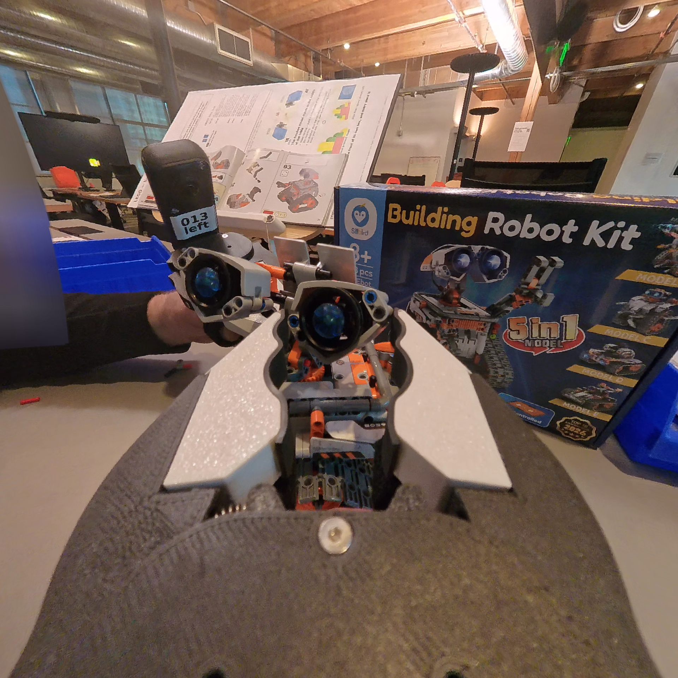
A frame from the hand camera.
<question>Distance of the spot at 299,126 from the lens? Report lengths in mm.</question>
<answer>about 467 millimeters</answer>
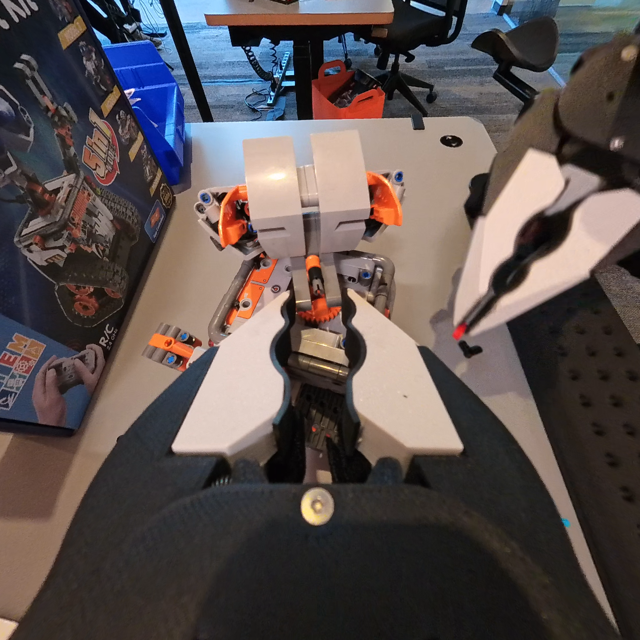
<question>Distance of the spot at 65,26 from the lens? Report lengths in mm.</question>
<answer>about 214 millimeters</answer>
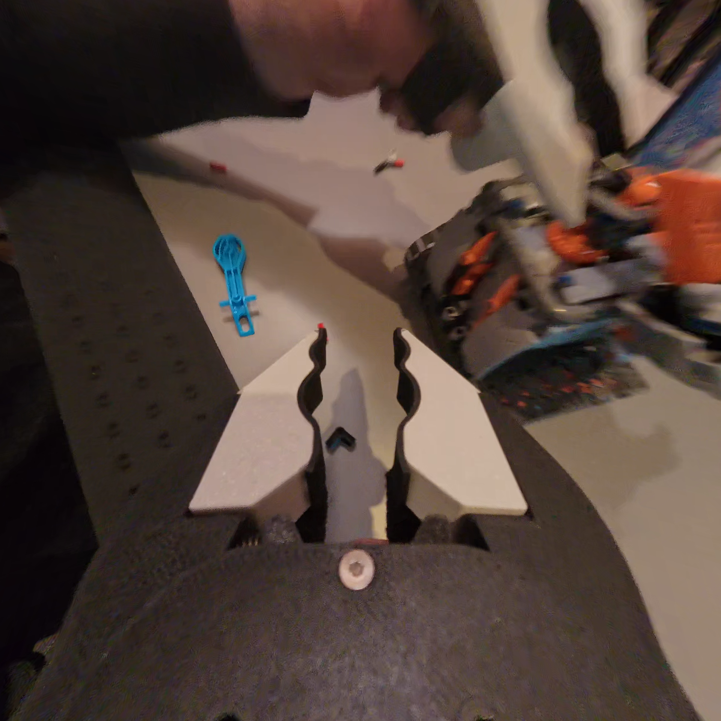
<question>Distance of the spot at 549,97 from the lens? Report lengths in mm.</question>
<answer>about 114 millimeters</answer>
